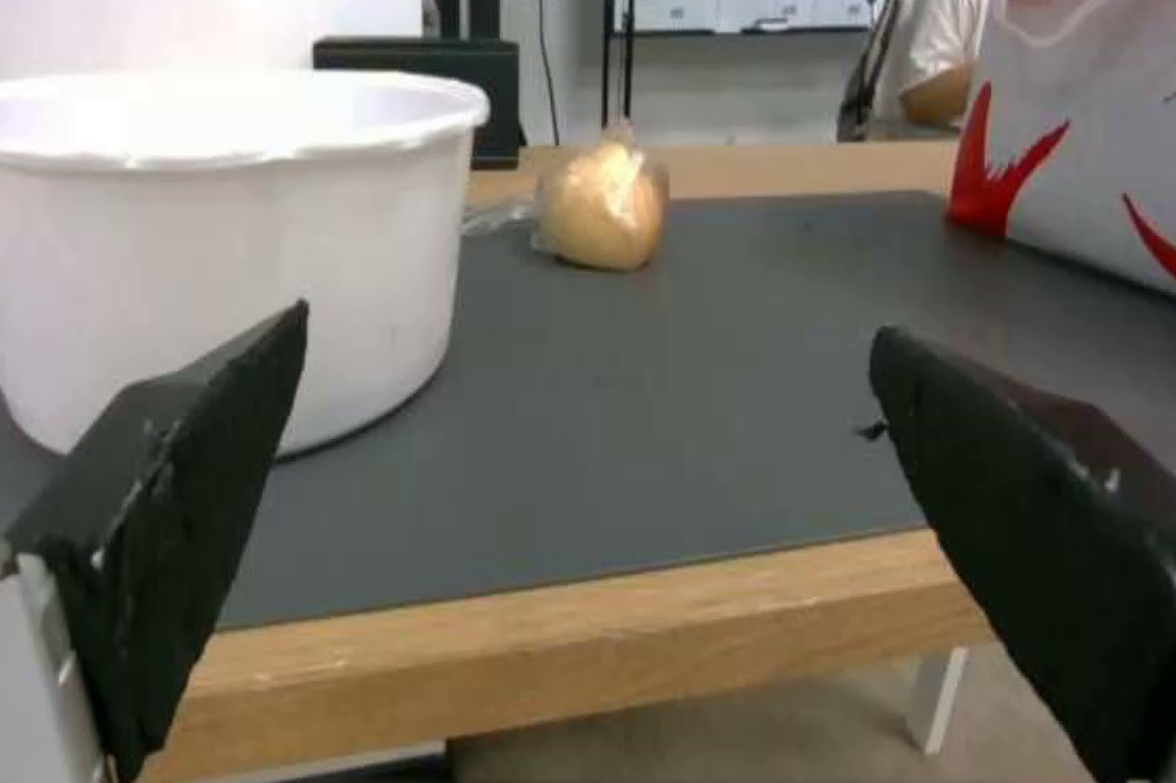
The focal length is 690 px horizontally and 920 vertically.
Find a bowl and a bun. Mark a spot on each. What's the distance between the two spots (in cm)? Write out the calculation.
Bowl: pixel (180, 239), depth ≈ 21.0 cm
Bun: pixel (599, 203), depth ≈ 41.7 cm
Difference across the image ≈ 15.4 cm
Depth difference = 41.7 - 21.0 = 20.7 cm
Distance = √(difference across the image² + depth difference²) = √(15.4² + 20.7²) = 25.8 cm
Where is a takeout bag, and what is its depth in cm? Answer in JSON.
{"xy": [1099, 113], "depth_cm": 40.9}
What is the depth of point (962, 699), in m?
1.22
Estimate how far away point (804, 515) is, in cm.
24.1
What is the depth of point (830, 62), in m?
3.05
